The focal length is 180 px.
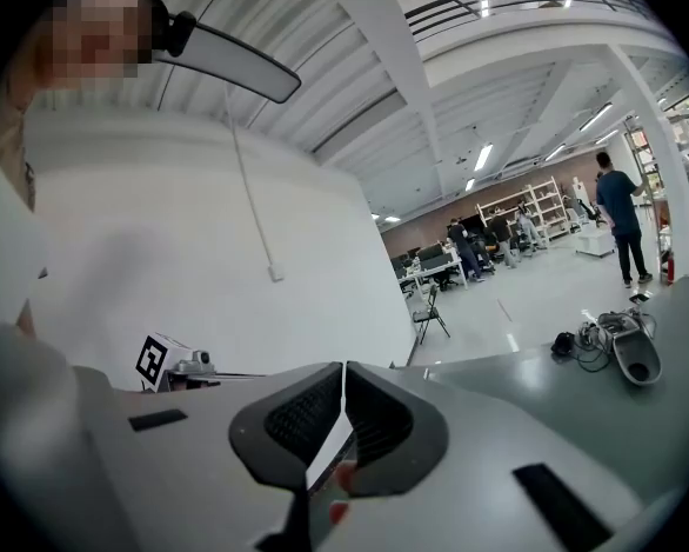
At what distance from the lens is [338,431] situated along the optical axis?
0.992 metres

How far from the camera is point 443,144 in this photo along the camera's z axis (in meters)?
2.347

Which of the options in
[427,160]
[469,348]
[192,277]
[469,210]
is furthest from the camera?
[469,210]

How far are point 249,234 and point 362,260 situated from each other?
1251mm

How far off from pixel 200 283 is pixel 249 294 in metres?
0.255

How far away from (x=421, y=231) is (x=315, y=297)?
15.571 ft

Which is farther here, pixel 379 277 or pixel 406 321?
pixel 406 321

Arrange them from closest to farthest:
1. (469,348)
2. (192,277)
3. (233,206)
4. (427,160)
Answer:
(192,277), (233,206), (469,348), (427,160)

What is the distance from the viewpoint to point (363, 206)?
2.504m

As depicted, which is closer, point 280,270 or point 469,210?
point 280,270

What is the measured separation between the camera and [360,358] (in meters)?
1.426

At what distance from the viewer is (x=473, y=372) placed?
1212 millimetres

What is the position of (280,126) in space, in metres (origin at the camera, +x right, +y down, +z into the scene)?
(-0.584, -1.344, 1.279)

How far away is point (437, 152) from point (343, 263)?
2.417m

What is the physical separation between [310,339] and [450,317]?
291.9 centimetres

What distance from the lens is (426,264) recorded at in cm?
422.2

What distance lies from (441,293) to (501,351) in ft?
10.043

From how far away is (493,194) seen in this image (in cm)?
410.6

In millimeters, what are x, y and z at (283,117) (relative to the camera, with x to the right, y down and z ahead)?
(-527, -1362, 1189)

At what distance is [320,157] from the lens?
5.873 ft

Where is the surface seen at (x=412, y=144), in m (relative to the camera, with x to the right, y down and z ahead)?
(0.998, -1.969, 2.199)

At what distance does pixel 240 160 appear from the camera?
1025 millimetres

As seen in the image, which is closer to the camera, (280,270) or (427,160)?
(280,270)
